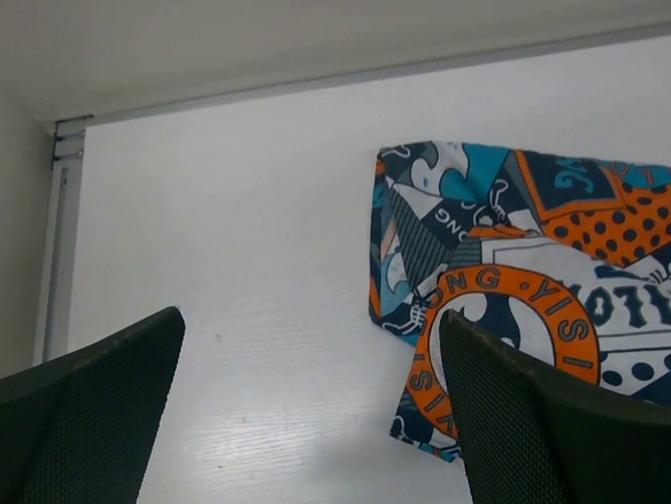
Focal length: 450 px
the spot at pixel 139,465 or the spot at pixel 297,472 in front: The spot at pixel 139,465
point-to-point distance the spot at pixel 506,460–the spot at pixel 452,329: 1.8 inches
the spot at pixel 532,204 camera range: 17.4 inches
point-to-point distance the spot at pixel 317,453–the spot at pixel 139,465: 12.0 inches
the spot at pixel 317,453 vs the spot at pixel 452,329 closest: The spot at pixel 452,329
